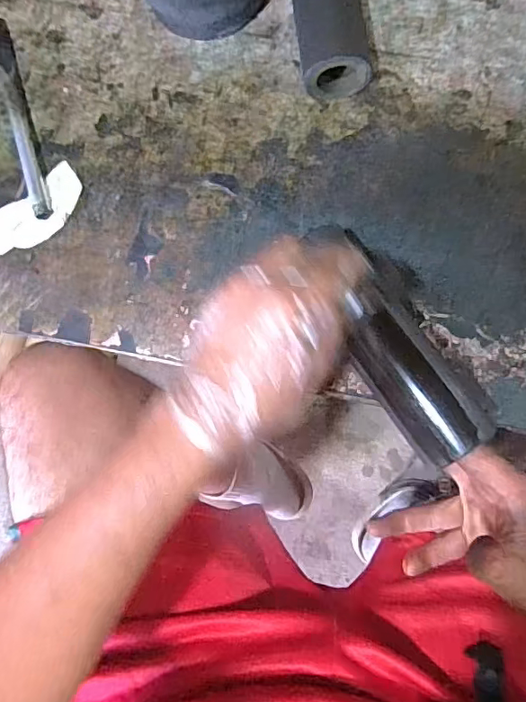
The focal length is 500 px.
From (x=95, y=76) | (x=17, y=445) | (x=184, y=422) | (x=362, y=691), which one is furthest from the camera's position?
(x=17, y=445)

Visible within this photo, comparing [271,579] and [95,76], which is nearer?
[95,76]

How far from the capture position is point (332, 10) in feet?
1.25

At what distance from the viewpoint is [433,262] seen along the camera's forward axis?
15.49 inches

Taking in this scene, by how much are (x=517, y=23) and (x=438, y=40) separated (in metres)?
0.07

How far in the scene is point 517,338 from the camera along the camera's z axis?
383 millimetres

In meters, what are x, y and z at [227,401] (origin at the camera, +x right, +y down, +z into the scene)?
(-0.019, 0.027, 0.278)

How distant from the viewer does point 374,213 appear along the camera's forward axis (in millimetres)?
400

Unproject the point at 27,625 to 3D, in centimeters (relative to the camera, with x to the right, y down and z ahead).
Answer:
(-12.1, 14.1, 27.0)

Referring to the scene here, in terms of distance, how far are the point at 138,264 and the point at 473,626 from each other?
414 mm

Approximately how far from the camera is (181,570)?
0.46 metres

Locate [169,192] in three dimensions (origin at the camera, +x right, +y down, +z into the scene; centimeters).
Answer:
(-7.6, -13.0, 41.1)

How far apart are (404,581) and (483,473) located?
231mm

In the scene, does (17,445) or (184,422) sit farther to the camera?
(17,445)

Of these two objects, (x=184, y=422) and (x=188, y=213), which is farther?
(x=188, y=213)

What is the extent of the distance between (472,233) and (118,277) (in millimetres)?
285

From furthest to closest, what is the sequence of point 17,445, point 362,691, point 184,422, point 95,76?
point 17,445 > point 95,76 > point 362,691 > point 184,422

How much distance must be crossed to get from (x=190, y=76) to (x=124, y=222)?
139 mm

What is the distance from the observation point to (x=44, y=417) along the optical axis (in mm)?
468

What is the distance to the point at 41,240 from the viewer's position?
16.21 inches

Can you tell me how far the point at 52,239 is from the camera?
0.41 m

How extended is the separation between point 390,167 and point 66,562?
0.36m

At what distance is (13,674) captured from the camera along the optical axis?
266 millimetres
